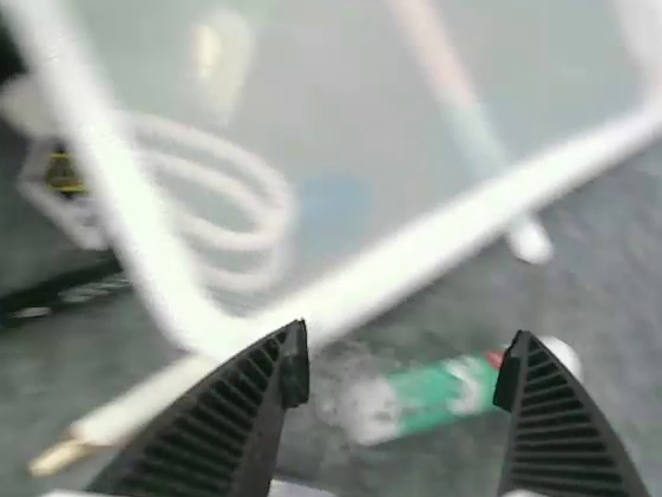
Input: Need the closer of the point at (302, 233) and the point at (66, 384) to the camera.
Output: I'd say the point at (66, 384).
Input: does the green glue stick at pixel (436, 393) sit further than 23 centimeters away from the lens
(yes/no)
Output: No.
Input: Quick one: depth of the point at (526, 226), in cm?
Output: Depth: 20.5 centimeters.
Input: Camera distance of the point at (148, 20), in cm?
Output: It's 17.1 centimeters away.
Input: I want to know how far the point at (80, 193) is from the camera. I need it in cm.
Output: Its depth is about 16.0 centimeters.
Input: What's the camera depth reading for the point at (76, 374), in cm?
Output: 15.4 centimeters.
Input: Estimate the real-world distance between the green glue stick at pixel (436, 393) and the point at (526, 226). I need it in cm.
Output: Roughly 7.9 centimeters in a straight line.
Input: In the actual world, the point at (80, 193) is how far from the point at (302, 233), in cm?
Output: About 6.7 centimeters.
